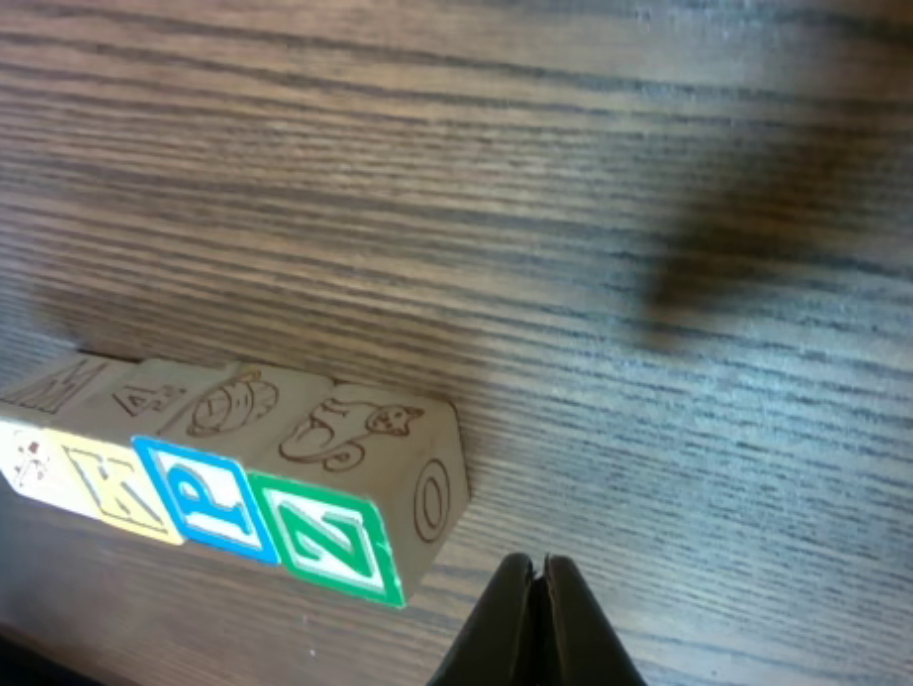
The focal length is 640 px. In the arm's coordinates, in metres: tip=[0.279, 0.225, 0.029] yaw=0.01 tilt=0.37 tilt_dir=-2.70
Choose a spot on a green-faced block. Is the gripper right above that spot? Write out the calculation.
Green-faced block: at (323, 522)
Spot straight below the gripper: (600, 433)
Offset right in the picture ≈ -0.045 m
Offset up in the picture ≈ -0.013 m
Picture right, in the arm's axes = (cos(yaw), sin(yaw)) = (cos(0.01), sin(0.01)) = (1.000, 0.010)
Picture up, in the arm's axes = (-sin(yaw), cos(yaw)) = (-0.010, 1.000)
Move = offset right * picture right + offset up * picture up = -0.045 * (1.000, 0.010) + (-0.013) * (-0.010, 1.000) = (-0.045, -0.013) m
Target = tip + move = (0.279, 0.225) + (-0.045, -0.013) = (0.234, 0.212) m
Distance to move = sqrt((-0.045)^2 + (-0.013)^2) = 0.047 m
Lined up (within 0.02 m)? 0.047 >= 0.02, so no
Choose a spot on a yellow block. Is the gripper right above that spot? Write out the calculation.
Yellow block: at (101, 464)
Spot straight below the gripper: (600, 433)
Offset right in the picture ≈ -0.105 m
Offset up in the picture ≈ -0.018 m
Picture right, in the arm's axes = (cos(yaw), sin(yaw)) = (cos(0.01), sin(0.01)) = (1.000, 0.010)
Picture up, in the arm's axes = (-sin(yaw), cos(yaw)) = (-0.010, 1.000)
Move = offset right * picture right + offset up * picture up = -0.105 * (1.000, 0.010) + (-0.018) * (-0.010, 1.000) = (-0.105, -0.019) m
Target = tip + move = (0.279, 0.225) + (-0.105, -0.019) = (0.174, 0.206) m
Distance to move = sqrt((-0.105)^2 + (-0.019)^2) = 0.107 m
Lined up (within 0.02 m)? 0.107 >= 0.02, so no
